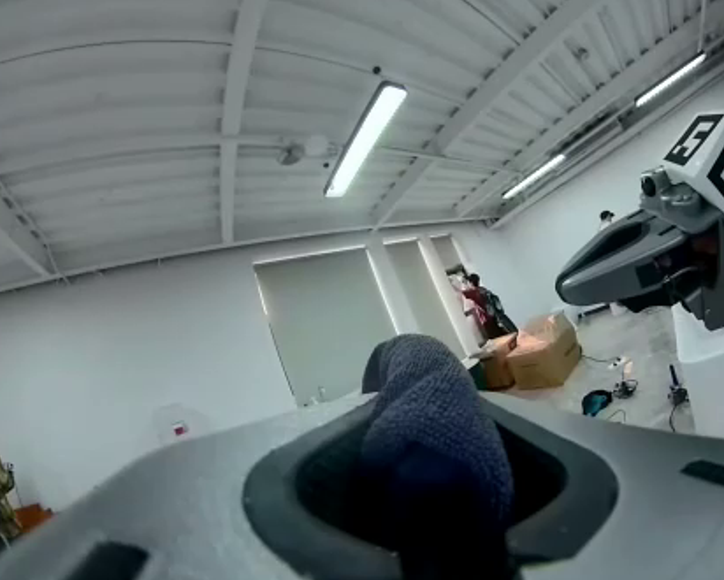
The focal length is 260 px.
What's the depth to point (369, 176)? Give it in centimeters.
That's 270.3 centimeters.
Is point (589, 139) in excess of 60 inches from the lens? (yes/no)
yes
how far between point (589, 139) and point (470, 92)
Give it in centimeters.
That's roughly 252.9 centimeters.
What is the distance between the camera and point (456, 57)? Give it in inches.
Close to 55.5 inches.
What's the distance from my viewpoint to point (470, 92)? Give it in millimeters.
Point (470, 92) sits about 1781 millimeters away.
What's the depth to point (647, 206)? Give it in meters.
Approximately 0.138 meters.
